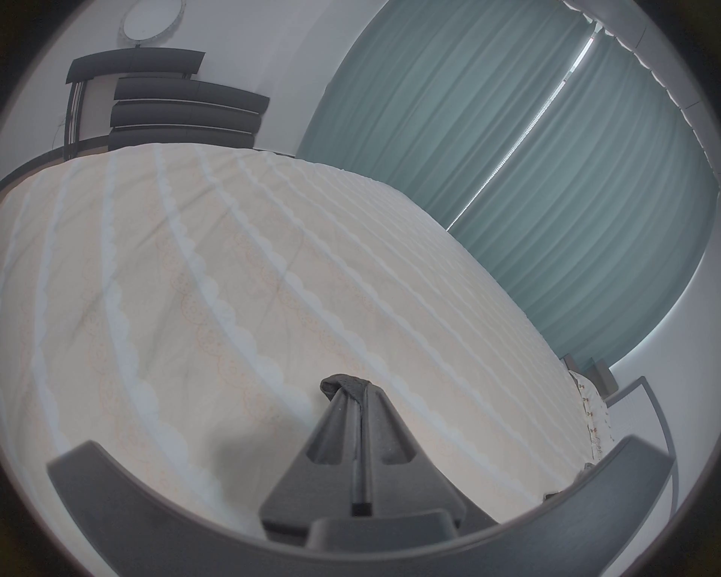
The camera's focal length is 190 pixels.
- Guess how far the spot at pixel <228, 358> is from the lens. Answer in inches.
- Around 4.4 inches.
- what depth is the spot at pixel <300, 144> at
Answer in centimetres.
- Around 165.3 centimetres.
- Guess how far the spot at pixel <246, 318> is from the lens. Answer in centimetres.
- It's 13.6 centimetres away.
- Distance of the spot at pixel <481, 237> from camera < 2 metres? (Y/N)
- Y.
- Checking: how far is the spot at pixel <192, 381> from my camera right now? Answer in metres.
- That's 0.088 metres.
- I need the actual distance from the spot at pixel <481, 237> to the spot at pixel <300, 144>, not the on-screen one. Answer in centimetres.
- Approximately 186.1 centimetres.
